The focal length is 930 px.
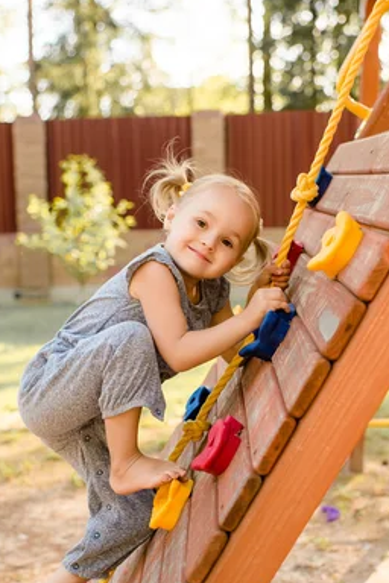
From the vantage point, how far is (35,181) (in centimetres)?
1470

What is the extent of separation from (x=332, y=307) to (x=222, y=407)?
2.65 feet

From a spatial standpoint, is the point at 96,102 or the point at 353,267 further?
the point at 96,102

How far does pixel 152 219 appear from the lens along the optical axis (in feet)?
47.5

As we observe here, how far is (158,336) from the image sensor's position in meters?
2.34

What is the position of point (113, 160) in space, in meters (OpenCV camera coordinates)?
(-1.28, -2.07, 14.77)

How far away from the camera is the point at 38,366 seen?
2.55 m

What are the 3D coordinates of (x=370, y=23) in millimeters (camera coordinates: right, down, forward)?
(428, -653, 2301)

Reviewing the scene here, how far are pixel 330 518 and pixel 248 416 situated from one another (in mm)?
2668

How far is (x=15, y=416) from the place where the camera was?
6.74m

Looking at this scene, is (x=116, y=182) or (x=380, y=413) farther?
(x=116, y=182)

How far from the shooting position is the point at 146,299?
2379 mm

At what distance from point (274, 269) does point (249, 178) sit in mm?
12048

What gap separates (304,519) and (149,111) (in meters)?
26.8

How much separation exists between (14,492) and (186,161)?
2.87m

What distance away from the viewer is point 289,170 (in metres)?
14.7

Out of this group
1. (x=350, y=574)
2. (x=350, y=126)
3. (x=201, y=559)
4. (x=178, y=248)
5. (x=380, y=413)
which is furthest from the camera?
(x=350, y=126)

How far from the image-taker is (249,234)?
2.47 m

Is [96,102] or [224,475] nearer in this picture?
[224,475]

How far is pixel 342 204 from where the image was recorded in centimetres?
227

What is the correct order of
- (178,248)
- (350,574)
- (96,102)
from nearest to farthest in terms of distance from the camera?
(178,248), (350,574), (96,102)

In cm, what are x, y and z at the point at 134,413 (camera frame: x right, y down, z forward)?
(-15, 30, 228)

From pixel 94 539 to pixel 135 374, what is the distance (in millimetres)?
488
